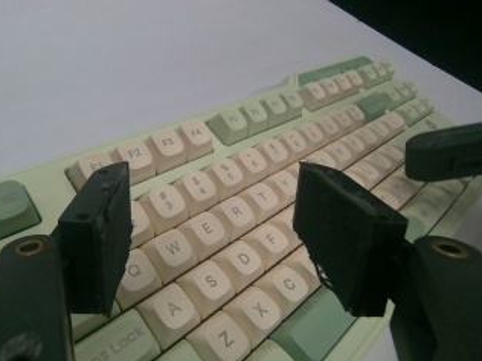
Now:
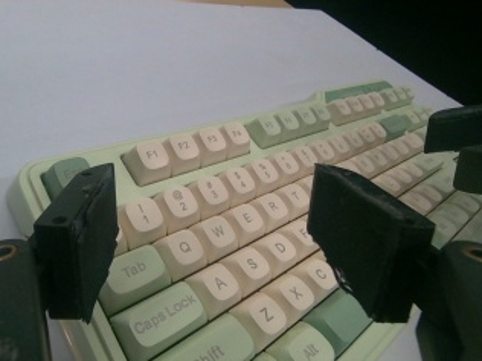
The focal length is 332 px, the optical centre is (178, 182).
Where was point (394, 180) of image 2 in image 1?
[372, 167]
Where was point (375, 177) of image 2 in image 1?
[352, 165]
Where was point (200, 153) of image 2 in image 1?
[155, 158]
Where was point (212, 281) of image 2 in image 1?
[165, 306]
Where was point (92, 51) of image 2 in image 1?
[47, 49]
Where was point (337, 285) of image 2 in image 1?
[308, 294]
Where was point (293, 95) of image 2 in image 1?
[268, 79]
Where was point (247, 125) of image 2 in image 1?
[210, 121]
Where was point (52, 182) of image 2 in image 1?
out of view
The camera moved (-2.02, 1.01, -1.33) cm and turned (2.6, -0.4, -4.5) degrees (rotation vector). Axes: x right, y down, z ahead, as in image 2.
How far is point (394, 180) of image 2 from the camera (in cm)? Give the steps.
Match in image 1: (372, 167)
Lens distortion: small
Without the rotation = (372, 167) rotated by (-2.6, 0.4, 4.5) degrees = (375, 197)
Shift in x = 375 − 394 = -19 px
Pixels from centre = 375 − 178 = 197 px
Depth = (focal length × move right − pixels from centre × move ahead) ÷ shift = (332 × (-2.02) − 197 × (-1.33)) ÷ (-19) = (-670.64 − (-262.01)) ÷ (-19) = -408.63 ÷ (-19) = 21.5 cm
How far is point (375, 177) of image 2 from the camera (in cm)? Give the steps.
Match in image 1: (352, 165)
Lens distortion: small
Without the rotation = (352, 165) rotated by (-2.6, 0.4, 4.5) degrees = (355, 194)
Shift in x = 355 − 375 = -20 px
Pixels from centre = 355 − 178 = 177 px
Depth = (focal length × move right − pixels from centre × move ahead) ÷ shift = (332 × (-2.02) − 177 × (-1.33)) ÷ (-20) = (-670.64 − (-235.41)) ÷ (-20) = -435.23 ÷ (-20) = 21.8 cm
